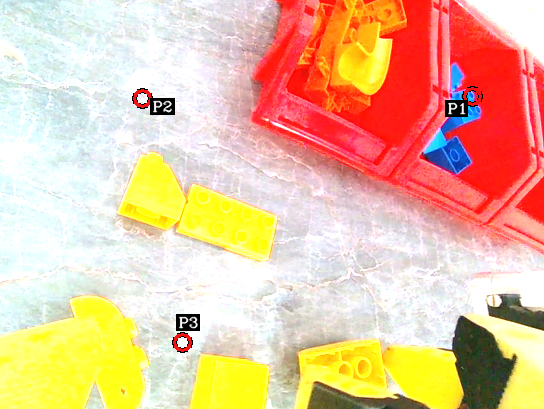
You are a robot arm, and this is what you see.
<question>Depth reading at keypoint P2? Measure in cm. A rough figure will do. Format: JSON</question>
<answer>{"value_cm": 24}</answer>
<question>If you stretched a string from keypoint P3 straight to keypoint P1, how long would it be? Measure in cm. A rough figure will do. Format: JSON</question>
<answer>{"value_cm": 34}</answer>
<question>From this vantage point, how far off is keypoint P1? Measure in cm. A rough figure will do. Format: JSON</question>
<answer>{"value_cm": 35}</answer>
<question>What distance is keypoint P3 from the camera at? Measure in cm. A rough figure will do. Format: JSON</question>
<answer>{"value_cm": 22}</answer>
